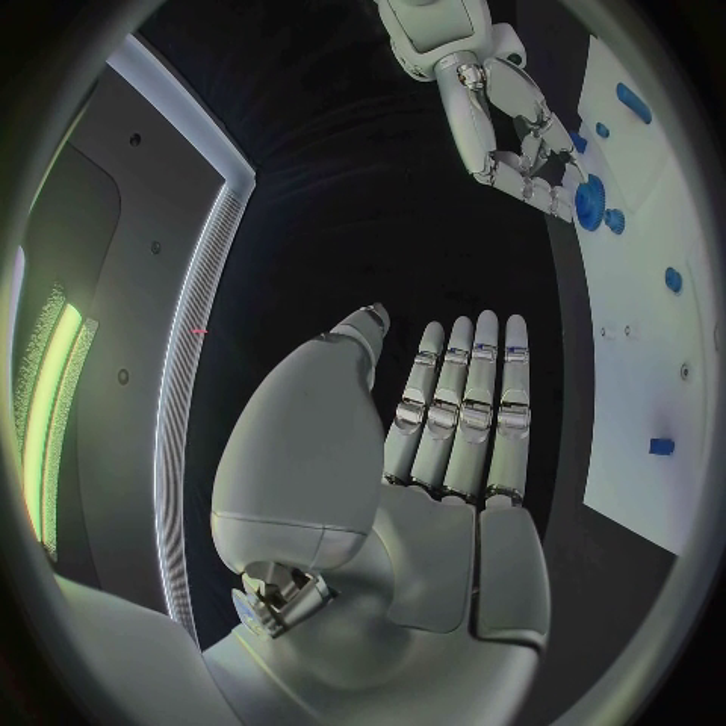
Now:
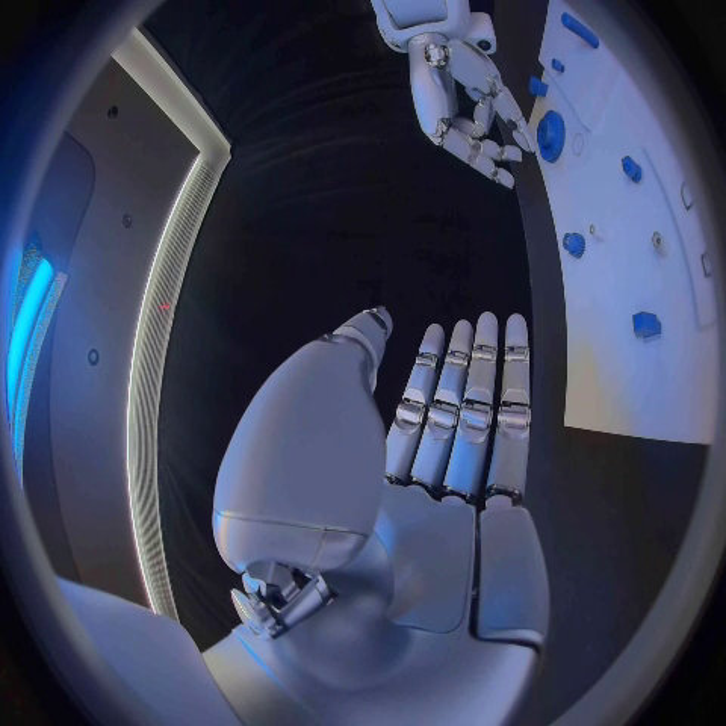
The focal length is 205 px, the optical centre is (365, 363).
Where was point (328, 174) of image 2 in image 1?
[354, 206]
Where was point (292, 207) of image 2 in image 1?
[319, 240]
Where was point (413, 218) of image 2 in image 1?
[441, 254]
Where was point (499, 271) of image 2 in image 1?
[528, 309]
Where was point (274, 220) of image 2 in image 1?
[301, 252]
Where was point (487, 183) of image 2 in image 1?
[514, 213]
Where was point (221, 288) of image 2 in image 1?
[250, 317]
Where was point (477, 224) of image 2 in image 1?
[505, 259]
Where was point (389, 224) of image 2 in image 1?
[417, 260]
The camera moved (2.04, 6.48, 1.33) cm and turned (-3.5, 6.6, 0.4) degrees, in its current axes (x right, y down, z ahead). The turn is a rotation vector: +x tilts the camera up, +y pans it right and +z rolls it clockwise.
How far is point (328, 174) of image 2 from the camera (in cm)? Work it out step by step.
In image 1: (354, 206)
Lens distortion: too large to triangulate
Depth by eye ≈ 80.9 cm
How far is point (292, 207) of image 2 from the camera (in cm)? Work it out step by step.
In image 1: (319, 240)
Lens distortion: too large to triangulate
Depth by eye ≈ 83.4 cm
